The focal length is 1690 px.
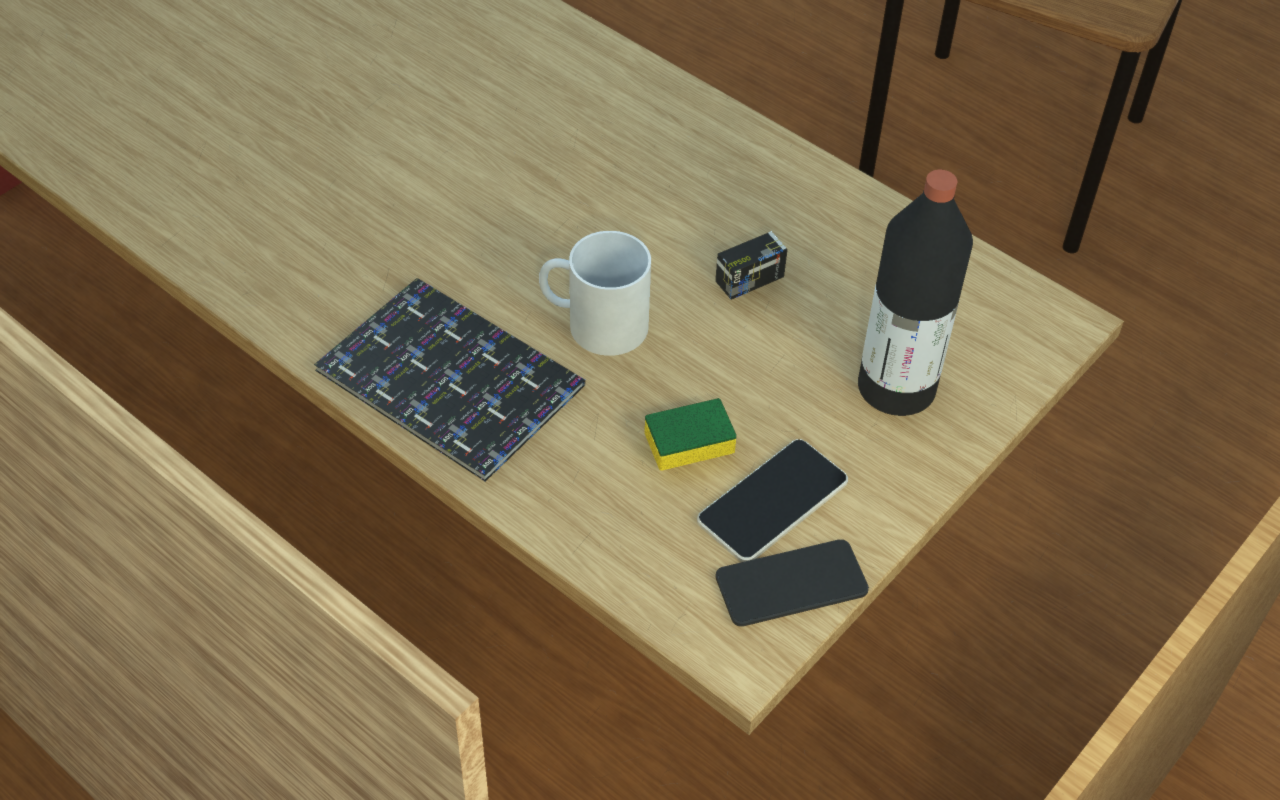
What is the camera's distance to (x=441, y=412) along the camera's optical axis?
1836 mm

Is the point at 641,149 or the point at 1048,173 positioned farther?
the point at 1048,173

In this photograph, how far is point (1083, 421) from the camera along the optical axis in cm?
266.0

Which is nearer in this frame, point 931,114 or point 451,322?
point 451,322

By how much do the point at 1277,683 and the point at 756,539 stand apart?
1025 millimetres

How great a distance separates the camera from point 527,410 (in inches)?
72.45

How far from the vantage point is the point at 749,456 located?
71.68 inches

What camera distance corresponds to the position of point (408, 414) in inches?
72.16

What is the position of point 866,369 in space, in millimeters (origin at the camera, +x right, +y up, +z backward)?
(247, 33, -1845)

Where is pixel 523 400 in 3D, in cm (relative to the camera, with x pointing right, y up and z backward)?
(-12.7, -0.1, -184.9)

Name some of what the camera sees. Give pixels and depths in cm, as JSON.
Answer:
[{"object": "mug", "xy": [605, 308], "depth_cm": 184.7}, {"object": "sponge", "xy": [690, 434], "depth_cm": 179.8}]

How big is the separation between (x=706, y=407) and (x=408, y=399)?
1.066ft

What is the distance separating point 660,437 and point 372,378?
33.0 centimetres

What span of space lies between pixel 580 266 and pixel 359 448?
0.817 m

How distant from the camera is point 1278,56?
3247mm

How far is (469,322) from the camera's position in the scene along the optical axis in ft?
6.299

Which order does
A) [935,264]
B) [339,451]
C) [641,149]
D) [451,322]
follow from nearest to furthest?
[935,264], [451,322], [641,149], [339,451]

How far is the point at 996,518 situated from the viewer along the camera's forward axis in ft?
8.323
